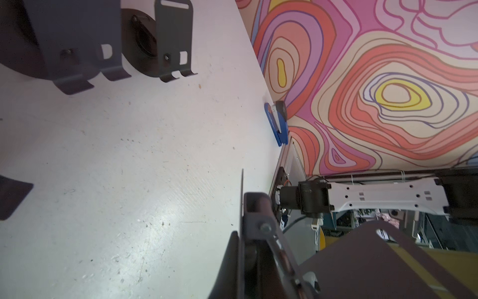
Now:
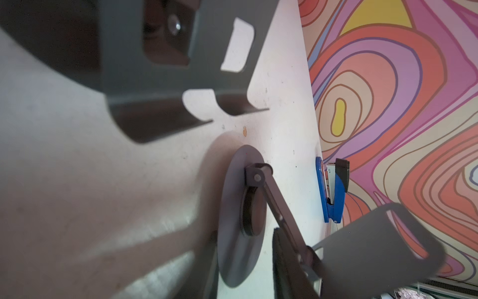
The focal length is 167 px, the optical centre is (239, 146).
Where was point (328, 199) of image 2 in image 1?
[278, 130]
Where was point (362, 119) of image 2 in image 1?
[296, 71]
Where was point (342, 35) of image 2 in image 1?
[270, 11]
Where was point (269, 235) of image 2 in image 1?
[222, 134]
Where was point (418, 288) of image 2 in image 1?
[352, 181]
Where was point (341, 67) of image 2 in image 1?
[274, 35]
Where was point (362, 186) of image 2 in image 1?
[306, 120]
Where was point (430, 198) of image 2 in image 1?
[347, 117]
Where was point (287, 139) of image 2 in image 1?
[231, 90]
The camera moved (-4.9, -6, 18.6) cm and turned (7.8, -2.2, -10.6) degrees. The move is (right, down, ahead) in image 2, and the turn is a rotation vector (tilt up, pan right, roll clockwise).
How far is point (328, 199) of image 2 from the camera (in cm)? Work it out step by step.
In image 1: (278, 130)
Lens distortion: small
Without the rotation = (278, 130) rotated by (-7.8, 2.2, 10.6) degrees = (285, 161)
Parallax in x = 285 - 328 = -43 px
Pixels from centre = 285 - 239 = 46 px
Depth = (focal length * move right - pixels from centre * move ahead) / parallax = (167 * (-4.9) - 46 * 18.6) / (-43) = (-818.3 - 855.6) / (-43) = -1673.9 / (-43) = 38.9 cm
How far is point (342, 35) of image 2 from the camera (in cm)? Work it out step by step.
In image 1: (270, 11)
Lens distortion: small, but non-square pixels can throw off triangulation
Depth by eye ≈ 36.5 cm
